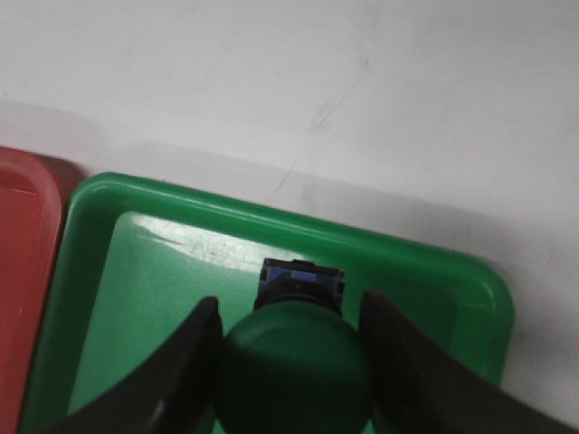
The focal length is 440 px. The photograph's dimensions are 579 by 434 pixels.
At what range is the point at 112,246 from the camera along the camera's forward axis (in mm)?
278

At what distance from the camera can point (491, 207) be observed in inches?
9.97

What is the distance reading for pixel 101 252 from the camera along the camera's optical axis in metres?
0.28

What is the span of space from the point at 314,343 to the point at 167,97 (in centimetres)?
22.2

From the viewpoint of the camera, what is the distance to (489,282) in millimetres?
226

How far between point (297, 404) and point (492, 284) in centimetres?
16.4

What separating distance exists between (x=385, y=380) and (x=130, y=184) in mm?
199

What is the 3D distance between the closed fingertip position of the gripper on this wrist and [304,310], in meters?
0.01

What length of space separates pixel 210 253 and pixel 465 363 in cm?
15.5

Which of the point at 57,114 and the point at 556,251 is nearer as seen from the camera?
the point at 556,251

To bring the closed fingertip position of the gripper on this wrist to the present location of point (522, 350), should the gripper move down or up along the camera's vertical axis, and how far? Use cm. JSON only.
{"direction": "down", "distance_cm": 4.8}

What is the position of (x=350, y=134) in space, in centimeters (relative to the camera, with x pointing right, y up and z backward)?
(3.8, 4.3, -26.5)

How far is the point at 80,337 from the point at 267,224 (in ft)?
0.46

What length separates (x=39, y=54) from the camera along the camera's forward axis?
0.964 ft

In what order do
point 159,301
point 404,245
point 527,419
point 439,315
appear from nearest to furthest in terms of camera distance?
point 527,419 < point 404,245 < point 439,315 < point 159,301

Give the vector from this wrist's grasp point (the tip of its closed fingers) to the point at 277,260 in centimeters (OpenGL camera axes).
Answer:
(-0.6, 1.2, -4.4)

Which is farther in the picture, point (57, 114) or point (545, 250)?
point (57, 114)

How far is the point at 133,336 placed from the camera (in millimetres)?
274

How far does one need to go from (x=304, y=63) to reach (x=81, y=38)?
0.15 metres

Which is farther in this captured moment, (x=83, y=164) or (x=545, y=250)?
(x=83, y=164)

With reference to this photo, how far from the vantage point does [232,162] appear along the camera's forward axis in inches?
10.73

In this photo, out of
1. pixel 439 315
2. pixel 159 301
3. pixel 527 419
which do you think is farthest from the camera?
pixel 159 301

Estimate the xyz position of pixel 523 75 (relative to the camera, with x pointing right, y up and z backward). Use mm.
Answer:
(135, 75, -256)

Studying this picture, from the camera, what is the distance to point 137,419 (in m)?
0.06

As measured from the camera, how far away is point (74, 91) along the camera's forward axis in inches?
11.38

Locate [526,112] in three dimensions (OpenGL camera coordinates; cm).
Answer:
(13.6, 5.3, -25.5)

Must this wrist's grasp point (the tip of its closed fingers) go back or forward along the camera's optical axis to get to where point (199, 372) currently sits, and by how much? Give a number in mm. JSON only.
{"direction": "back", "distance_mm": 28}
